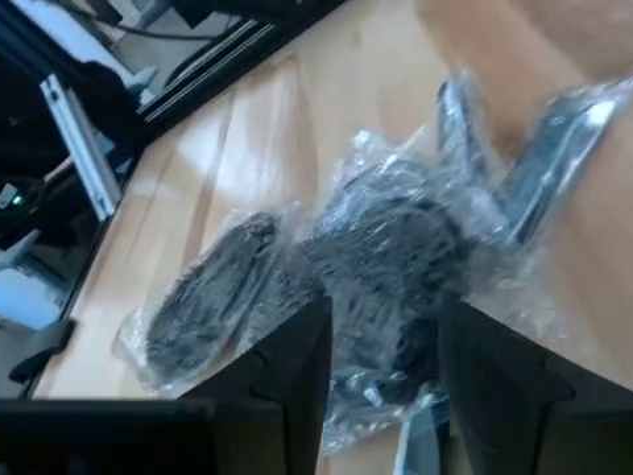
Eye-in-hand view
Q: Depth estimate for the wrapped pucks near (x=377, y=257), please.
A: Its depth is about 5.8 in.
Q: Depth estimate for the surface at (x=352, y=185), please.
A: Its depth is about 7.0 in.
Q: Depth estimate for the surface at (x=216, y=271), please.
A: Its depth is about 8.2 in.
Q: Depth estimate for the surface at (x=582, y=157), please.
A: Its depth is about 5.5 in.
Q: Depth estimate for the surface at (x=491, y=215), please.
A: Its depth is about 5.1 in.
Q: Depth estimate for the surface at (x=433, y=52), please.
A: Its depth is about 9.7 in.
